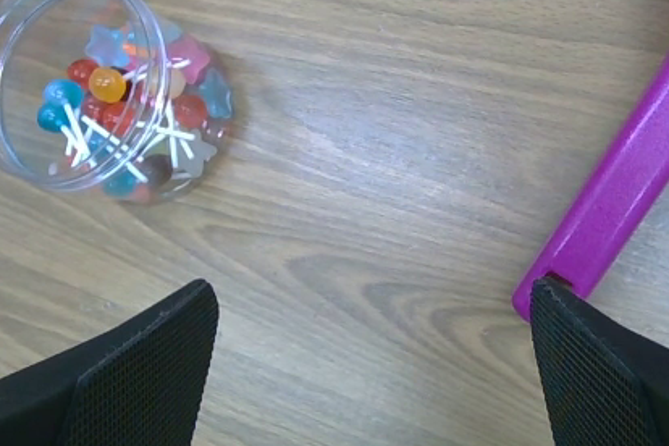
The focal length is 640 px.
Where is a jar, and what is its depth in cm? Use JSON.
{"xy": [94, 96], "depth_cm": 26.5}
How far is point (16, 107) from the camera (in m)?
0.311
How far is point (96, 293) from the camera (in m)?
0.292
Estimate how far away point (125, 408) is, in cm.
10.0
